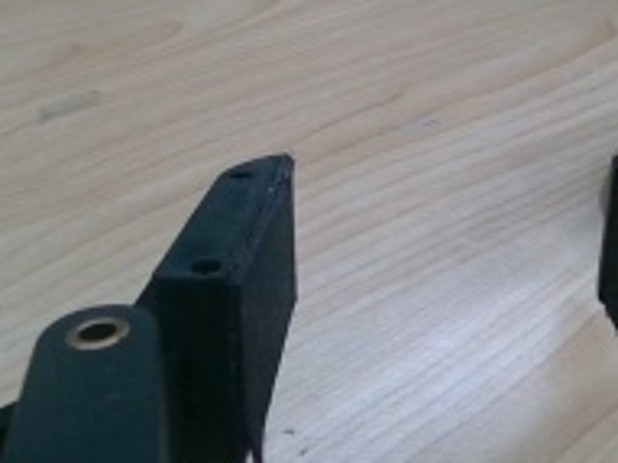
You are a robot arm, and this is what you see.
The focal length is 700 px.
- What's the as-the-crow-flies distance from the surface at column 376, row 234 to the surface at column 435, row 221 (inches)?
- The distance is about 0.8 inches.
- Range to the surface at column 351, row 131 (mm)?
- About 253 millimetres from the camera.
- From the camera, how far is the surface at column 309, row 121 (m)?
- I'd estimate 0.257 metres.
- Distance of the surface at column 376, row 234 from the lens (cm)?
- Close to 21.5 centimetres.
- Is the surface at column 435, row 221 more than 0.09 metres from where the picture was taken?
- yes
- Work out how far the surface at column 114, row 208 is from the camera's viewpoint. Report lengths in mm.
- 221 millimetres, roughly.
